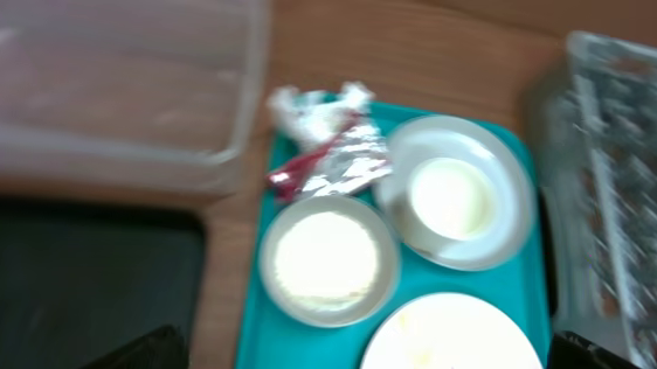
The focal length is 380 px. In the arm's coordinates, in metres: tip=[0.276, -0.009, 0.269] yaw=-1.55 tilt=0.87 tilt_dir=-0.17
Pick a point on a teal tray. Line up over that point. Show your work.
Teal tray: at (298, 357)
Spot straight below the gripper: (296, 361)
Offset right in the picture: about 0.002 m
Offset up in the picture: about 0.003 m
Picture right, in the arm's axes = (cos(yaw), sin(yaw)) = (cos(-1.55), sin(-1.55)) = (0.021, -1.000)
Picture up, in the arm's axes = (-sin(yaw), cos(yaw)) = (1.000, 0.021)
Move = offset right * picture right + offset up * picture up = 0.002 * (0.021, -1.000) + 0.003 * (1.000, 0.021) = (0.003, -0.002) m
New position = tip + move = (0.276, -0.009) + (0.003, -0.002) = (0.279, -0.011) m
Length of the move = sqrt(0.003^2 + (-0.002)^2) = 0.004 m
Lined up before moving (within 0.02 m)? 0.004 < 0.02, so yes
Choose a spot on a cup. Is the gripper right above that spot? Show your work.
Cup: at (451, 203)
Spot straight below the gripper: (296, 361)
Offset right in the picture: about 0.120 m
Offset up in the picture: about 0.131 m
Picture right, in the arm's axes = (cos(yaw), sin(yaw)) = (cos(-1.55), sin(-1.55)) = (0.021, -1.000)
Picture up, in the arm's axes = (-sin(yaw), cos(yaw)) = (1.000, 0.021)
Move = offset right * picture right + offset up * picture up = 0.120 * (0.021, -1.000) + 0.131 * (1.000, 0.021) = (0.134, -0.117) m
New position = tip + move = (0.276, -0.009) + (0.134, -0.117) = (0.410, -0.126) m
Length of the move = sqrt(0.134^2 + (-0.117)^2) = 0.178 m
Lined up (within 0.02 m)? 0.178 >= 0.02, so no
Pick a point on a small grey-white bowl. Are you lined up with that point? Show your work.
Small grey-white bowl: at (324, 317)
Spot straight below the gripper: (296, 361)
Offset right in the picture: about 0.022 m
Offset up in the picture: about 0.039 m
Picture right, in the arm's axes = (cos(yaw), sin(yaw)) = (cos(-1.55), sin(-1.55)) = (0.021, -1.000)
Picture up, in the arm's axes = (-sin(yaw), cos(yaw)) = (1.000, 0.021)
Move = offset right * picture right + offset up * picture up = 0.022 * (0.021, -1.000) + 0.039 * (1.000, 0.021) = (0.039, -0.021) m
New position = tip + move = (0.276, -0.009) + (0.039, -0.021) = (0.315, -0.030) m
Length of the move = sqrt(0.039^2 + (-0.021)^2) = 0.044 m
Lined up (within 0.02 m)? 0.044 >= 0.02, so no
